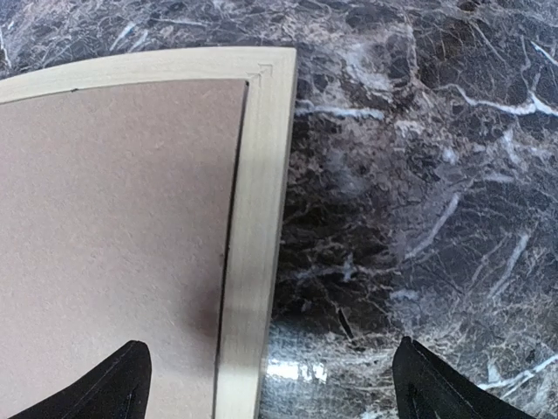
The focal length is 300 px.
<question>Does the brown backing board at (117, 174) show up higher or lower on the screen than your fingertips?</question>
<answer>higher</answer>
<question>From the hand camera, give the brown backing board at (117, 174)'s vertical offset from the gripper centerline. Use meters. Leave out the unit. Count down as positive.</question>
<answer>-0.048</answer>
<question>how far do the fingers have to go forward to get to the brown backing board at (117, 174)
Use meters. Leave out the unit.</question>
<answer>0.058</answer>
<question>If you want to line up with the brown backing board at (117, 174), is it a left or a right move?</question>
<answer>left</answer>
